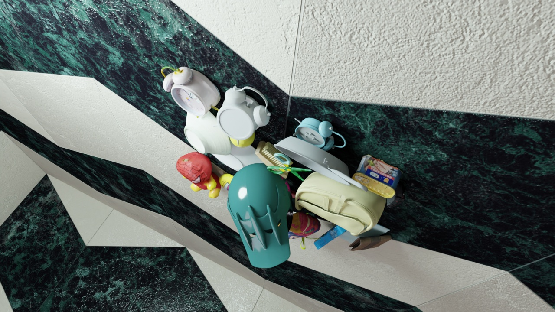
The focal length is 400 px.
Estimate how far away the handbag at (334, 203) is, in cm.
105.5
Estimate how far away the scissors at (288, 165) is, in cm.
103.2
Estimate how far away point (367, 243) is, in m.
1.214
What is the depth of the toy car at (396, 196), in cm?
94.8
